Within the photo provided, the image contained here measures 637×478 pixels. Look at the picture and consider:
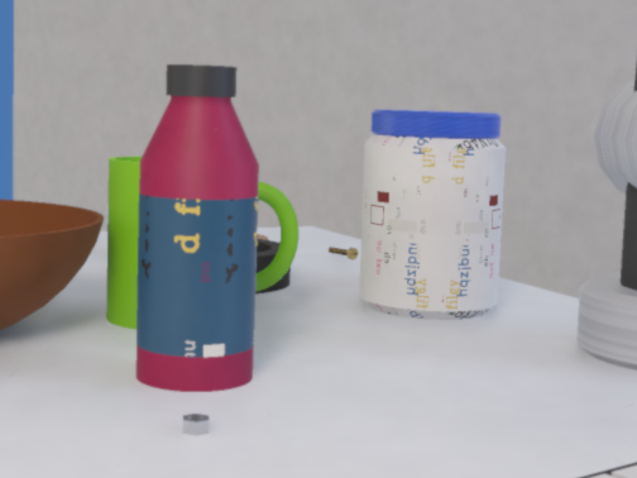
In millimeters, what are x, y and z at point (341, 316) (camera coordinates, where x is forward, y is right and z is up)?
(611, 13, -44)

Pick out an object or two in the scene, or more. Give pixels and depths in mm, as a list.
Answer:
- jar [432,214]: 599 mm
- bottle [197,239]: 435 mm
- nut [196,424]: 387 mm

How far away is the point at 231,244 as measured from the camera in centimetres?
44.1

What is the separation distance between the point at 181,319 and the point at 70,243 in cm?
9.1

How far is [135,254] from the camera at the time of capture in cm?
55.2

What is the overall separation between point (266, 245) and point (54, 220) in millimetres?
169

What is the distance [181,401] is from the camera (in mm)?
430

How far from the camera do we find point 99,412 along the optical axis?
0.410m

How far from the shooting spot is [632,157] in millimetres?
505

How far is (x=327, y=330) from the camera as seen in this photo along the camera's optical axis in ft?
1.878

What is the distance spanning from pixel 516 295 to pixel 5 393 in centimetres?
37.5

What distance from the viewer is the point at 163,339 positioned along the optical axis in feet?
1.453

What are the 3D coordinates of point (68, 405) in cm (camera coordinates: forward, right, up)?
(41.8, -9.9, -6.6)

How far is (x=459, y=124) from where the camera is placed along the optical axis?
1.958ft
